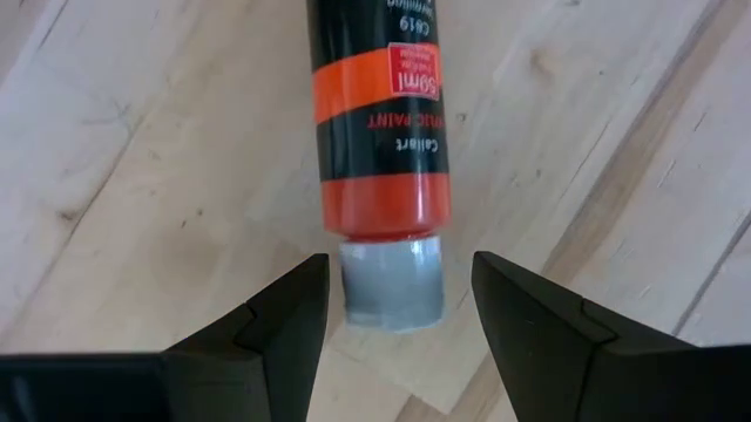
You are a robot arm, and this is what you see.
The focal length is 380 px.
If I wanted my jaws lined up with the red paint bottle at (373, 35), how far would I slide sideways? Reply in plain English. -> The arm's lateral step to align the jaws with the red paint bottle at (373, 35) is 1.0 cm left.
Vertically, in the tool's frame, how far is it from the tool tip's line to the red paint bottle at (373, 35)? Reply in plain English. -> In gripper coordinates, the vertical delta from the gripper's pointing axis to the red paint bottle at (373, 35) is 6.2 cm up.
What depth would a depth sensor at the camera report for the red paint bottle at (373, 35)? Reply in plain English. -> The scene depth at the red paint bottle at (373, 35) is 8.7 cm.
